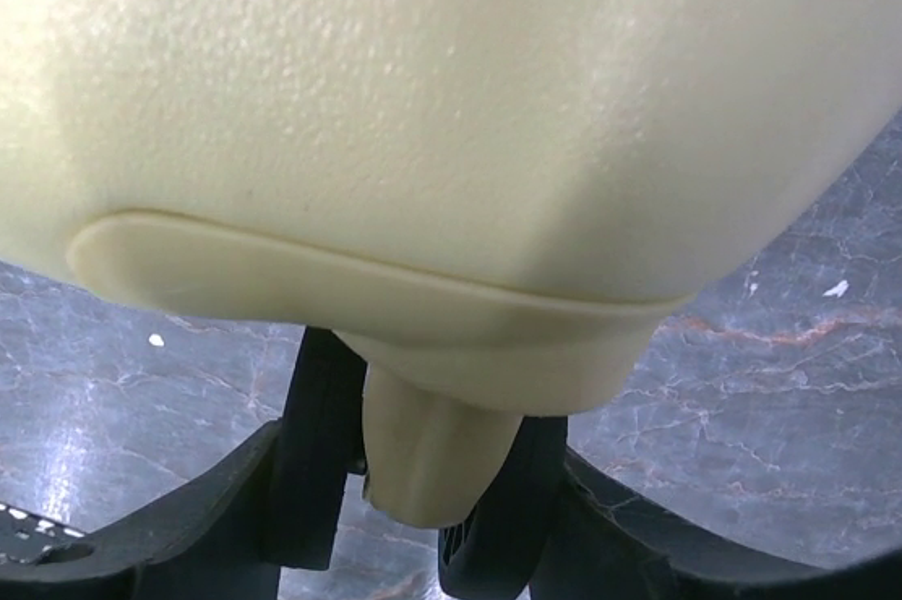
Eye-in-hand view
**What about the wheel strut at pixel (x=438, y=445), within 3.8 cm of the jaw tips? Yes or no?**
No

